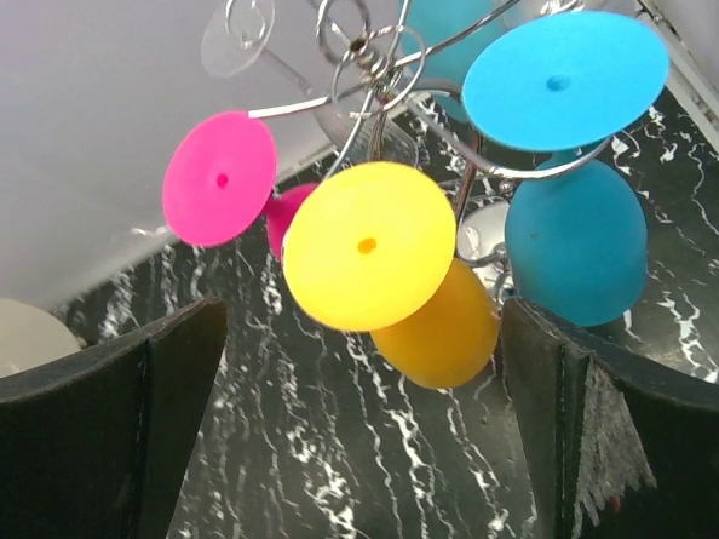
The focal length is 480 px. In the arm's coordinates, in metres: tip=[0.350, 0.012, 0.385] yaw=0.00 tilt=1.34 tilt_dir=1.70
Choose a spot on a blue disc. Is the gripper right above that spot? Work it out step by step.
Blue disc: at (565, 79)
Where the gripper would land: (559, 410)
Error right in the image ~ 0.071 m
Error up in the image ~ 0.093 m
Image right, in the arm's axes = (cos(yaw), sin(yaw)) = (cos(0.00), sin(0.00)) = (1.000, 0.000)
Image up, in the arm's axes = (-sin(yaw), cos(yaw)) = (0.000, 1.000)
Move = error right * image right + error up * image up = 0.071 * (1.000, 0.000) + 0.093 * (0.000, 1.000) = (0.071, 0.093) m
New position = tip + move = (0.350, 0.012) + (0.071, 0.093) = (0.421, 0.105) m
Length of the move = sqrt(0.071**2 + 0.093**2) = 0.117 m
Lined up (within 0.02 m)? 0.117 >= 0.02, so no
